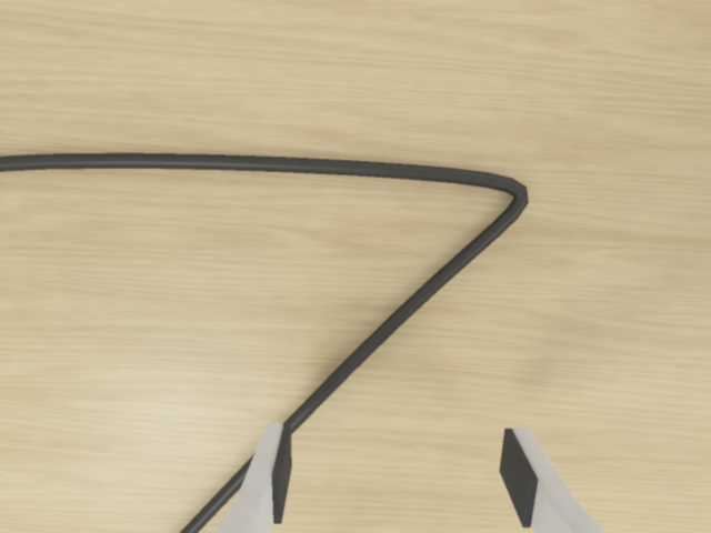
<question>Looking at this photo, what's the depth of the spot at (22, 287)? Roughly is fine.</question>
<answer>17 centimetres</answer>
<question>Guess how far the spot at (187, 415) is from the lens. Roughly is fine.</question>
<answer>18 centimetres</answer>
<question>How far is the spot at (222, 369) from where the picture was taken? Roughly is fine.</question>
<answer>18 centimetres</answer>
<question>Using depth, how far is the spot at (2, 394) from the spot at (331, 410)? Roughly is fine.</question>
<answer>13 centimetres</answer>
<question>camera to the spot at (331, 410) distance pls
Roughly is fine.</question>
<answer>18 centimetres</answer>
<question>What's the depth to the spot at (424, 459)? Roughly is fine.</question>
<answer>18 centimetres</answer>
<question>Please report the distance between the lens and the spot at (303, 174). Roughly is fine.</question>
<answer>17 centimetres</answer>
